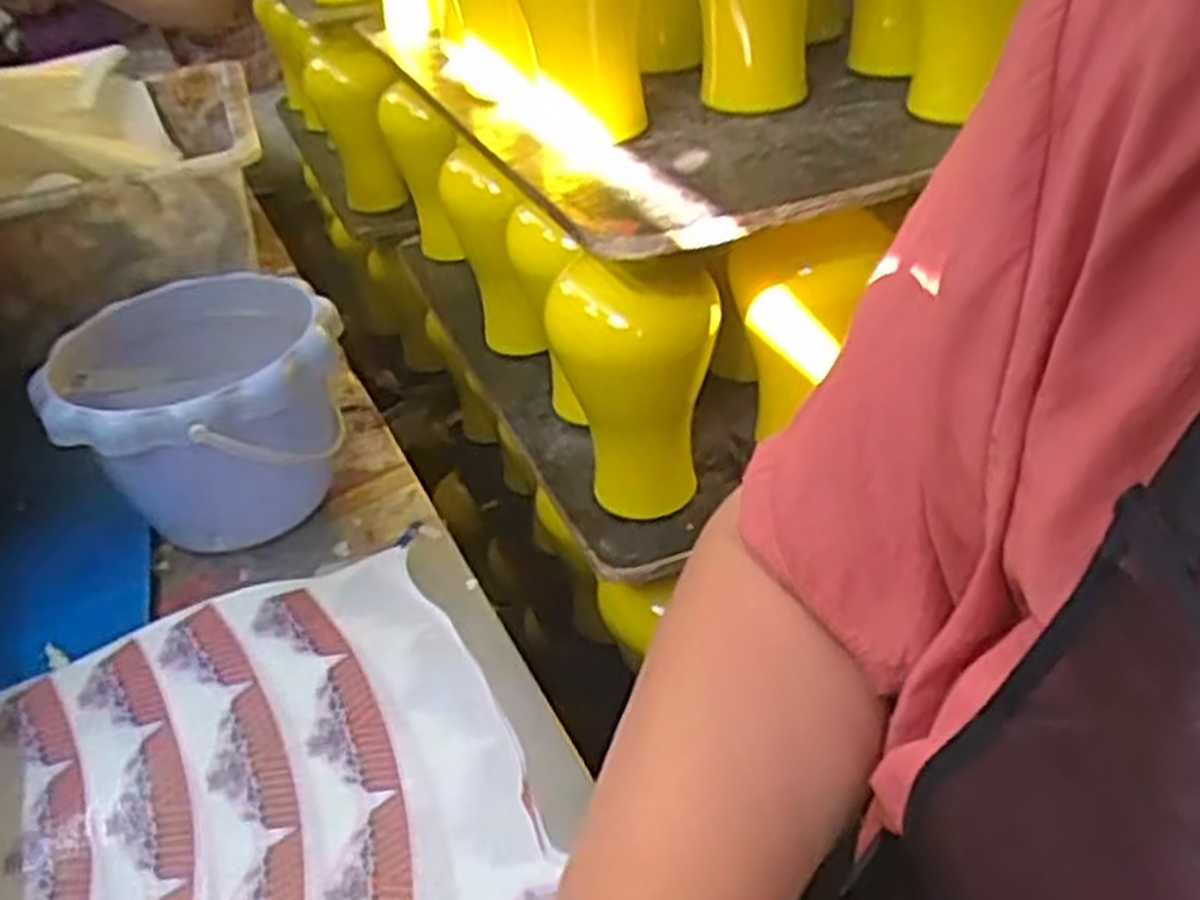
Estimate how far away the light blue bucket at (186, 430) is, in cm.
59.0
